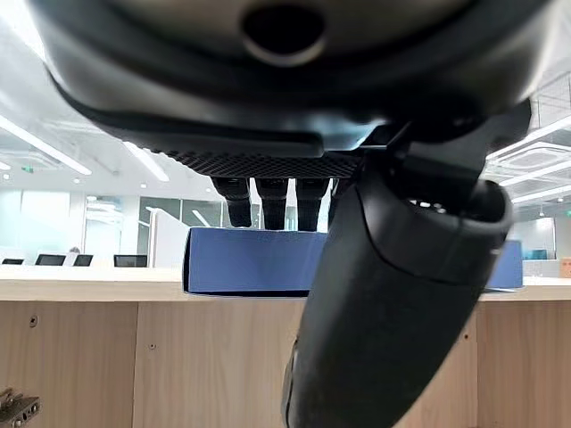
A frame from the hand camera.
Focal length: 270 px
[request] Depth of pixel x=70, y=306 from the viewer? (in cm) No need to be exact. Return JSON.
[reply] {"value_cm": 24}
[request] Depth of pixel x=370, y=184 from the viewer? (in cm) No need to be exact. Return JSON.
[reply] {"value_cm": 6}
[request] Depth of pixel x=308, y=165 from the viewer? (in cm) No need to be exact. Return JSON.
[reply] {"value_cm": 8}
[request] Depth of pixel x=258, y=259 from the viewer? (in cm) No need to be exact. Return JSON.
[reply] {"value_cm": 12}
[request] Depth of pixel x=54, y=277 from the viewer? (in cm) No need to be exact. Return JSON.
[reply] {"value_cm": 14}
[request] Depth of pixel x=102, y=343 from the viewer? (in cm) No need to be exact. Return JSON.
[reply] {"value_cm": 28}
